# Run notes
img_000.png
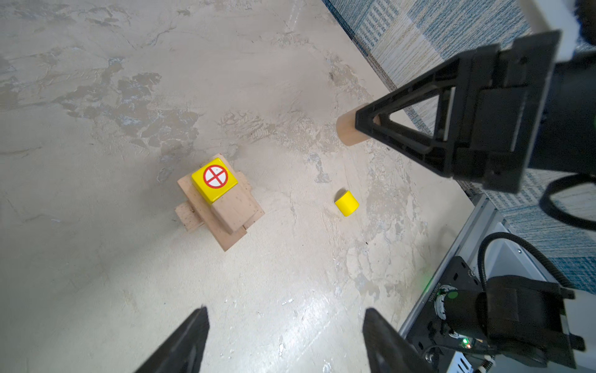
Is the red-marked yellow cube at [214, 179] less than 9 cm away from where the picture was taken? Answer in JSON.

{"answer": false}

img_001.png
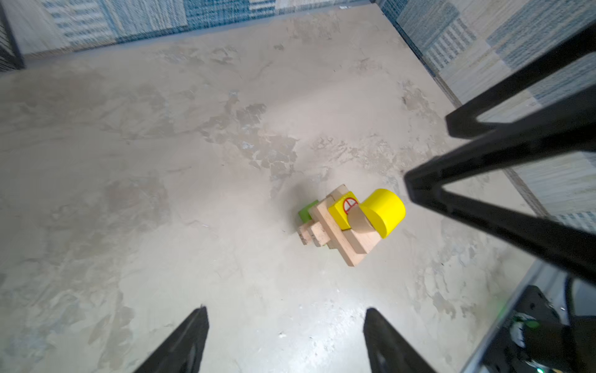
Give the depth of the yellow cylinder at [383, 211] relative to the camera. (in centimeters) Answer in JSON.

{"answer_cm": 18.6}

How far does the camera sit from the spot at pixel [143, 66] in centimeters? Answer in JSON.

{"answer_cm": 36.3}

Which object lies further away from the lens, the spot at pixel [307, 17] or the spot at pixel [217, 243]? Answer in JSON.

{"answer": "spot at pixel [307, 17]"}

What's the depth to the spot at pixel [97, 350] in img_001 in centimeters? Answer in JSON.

{"answer_cm": 23.6}

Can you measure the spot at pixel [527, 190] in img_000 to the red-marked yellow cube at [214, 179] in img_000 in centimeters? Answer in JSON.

{"answer_cm": 64.6}

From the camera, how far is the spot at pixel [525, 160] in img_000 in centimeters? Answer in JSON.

{"answer_cm": 9.4}

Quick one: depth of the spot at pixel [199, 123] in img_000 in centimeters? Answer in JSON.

{"answer_cm": 32.9}

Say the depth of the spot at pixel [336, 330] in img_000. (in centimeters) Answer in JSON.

{"answer_cm": 29.4}

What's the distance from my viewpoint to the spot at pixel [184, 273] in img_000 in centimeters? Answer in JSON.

{"answer_cm": 25.7}

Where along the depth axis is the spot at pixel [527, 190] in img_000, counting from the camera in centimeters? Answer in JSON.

{"answer_cm": 45.3}

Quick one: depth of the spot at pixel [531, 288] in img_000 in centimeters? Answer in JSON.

{"answer_cm": 26.8}

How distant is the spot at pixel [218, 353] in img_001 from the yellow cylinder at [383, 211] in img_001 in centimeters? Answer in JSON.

{"answer_cm": 25.8}

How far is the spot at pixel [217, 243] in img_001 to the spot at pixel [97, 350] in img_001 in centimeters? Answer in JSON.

{"answer_cm": 16.2}

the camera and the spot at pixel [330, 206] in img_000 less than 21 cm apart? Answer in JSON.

{"answer": false}

